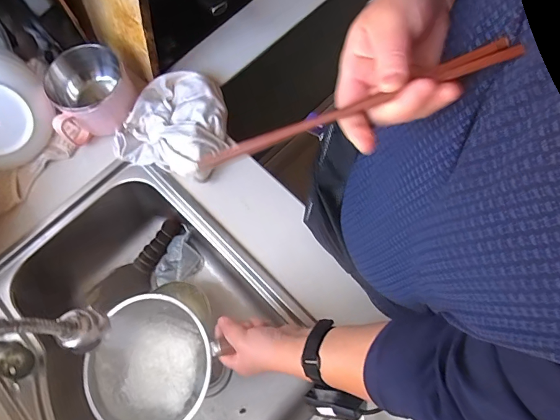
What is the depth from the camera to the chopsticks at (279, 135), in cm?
29.4
